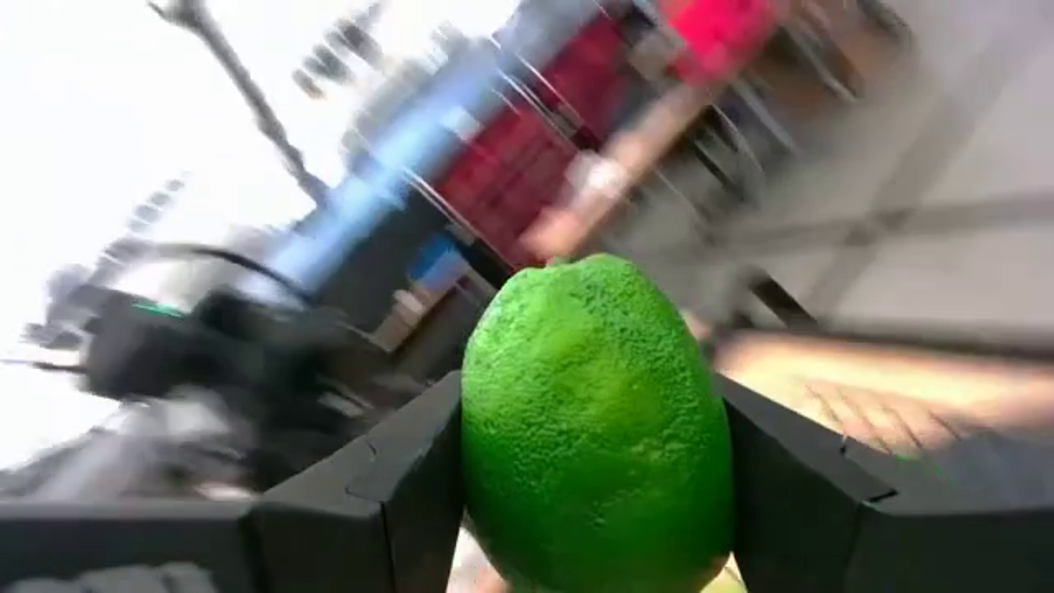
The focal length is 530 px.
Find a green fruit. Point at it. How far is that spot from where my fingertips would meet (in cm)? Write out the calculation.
Where the fingertips would meet: at (580, 390), depth ≈ 10.9 cm
Green fruit: at (598, 447), depth ≈ 7.9 cm
Forward = object depth - fingertip depth = 7.9 - 10.9 = -3.0 cm
Right of the fingertips ≈ 0.0 cm
Down from the fingertips ≈ 0.3 cm
Distance = sqrt(forward^2 + right^2 + down^2) = sqrt((-3.0)^2 + 0.0^2 + 0.3^2) = 3.0 cm
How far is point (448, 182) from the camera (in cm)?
436.8
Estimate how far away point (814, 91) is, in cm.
319.0
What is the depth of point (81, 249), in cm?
328.5
